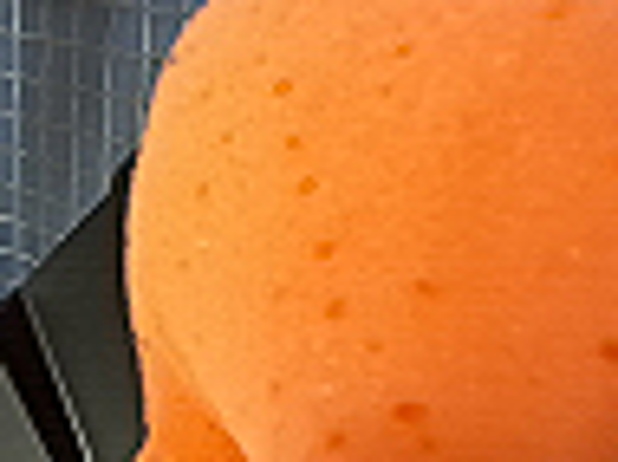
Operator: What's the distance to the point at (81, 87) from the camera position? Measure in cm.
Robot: 67.1 cm.
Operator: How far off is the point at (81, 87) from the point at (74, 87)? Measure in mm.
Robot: About 11 mm, straight-line.
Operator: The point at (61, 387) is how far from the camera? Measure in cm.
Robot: 47.4 cm.
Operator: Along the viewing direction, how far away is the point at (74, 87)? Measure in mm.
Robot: It's about 676 mm away.
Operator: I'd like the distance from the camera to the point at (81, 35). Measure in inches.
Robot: About 25.7 in from the camera.
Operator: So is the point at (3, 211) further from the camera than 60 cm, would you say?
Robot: yep
